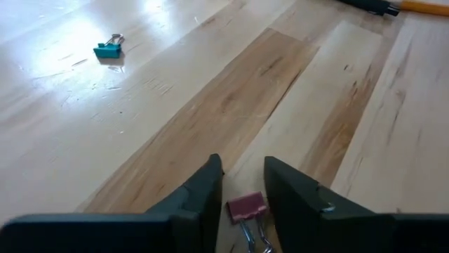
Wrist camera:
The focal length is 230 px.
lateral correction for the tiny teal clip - left
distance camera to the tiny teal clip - 15 cm
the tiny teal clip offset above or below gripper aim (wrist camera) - 5 cm up
